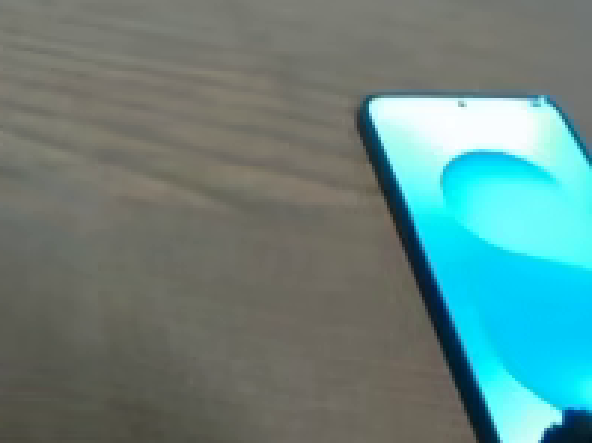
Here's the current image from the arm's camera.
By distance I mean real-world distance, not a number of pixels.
Straight-line distance, pixel (x=420, y=215) to pixel (x=263, y=382): 8 cm.
The z-distance from the camera to pixel (x=325, y=272) is 30 cm.
In camera coordinates, pixel (x=420, y=215) has a depth of 31 cm.
